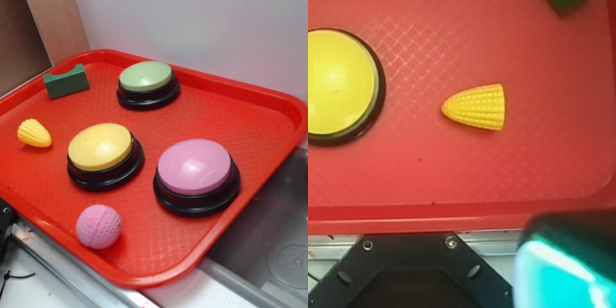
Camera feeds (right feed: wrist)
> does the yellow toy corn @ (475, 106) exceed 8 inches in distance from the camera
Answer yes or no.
yes
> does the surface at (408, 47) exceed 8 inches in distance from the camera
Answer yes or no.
yes
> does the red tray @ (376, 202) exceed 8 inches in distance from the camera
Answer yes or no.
yes
